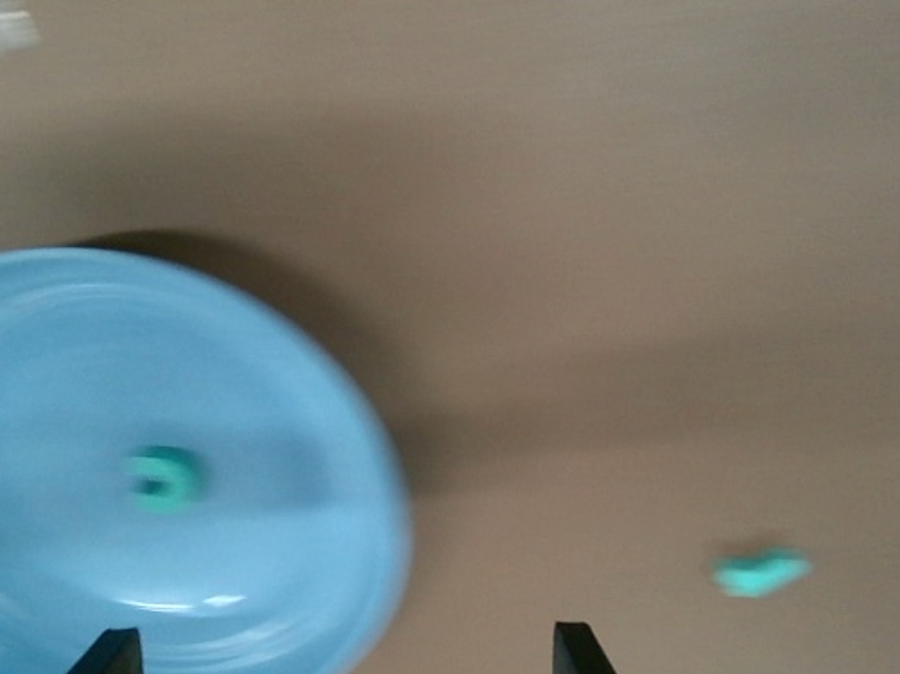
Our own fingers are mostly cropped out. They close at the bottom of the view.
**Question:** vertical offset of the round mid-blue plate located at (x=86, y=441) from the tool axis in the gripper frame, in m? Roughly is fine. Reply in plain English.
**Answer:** The up/down move of the end effector in its own frame that lines it up with the round mid-blue plate located at (x=86, y=441) is 0.03 metres up.

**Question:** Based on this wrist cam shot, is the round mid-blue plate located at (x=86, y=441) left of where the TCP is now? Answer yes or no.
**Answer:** Yes

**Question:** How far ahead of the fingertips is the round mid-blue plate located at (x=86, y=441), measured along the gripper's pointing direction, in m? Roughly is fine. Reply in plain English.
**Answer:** The remaining forward travel before the fingers are even with the round mid-blue plate located at (x=86, y=441) is 0.09 metres.

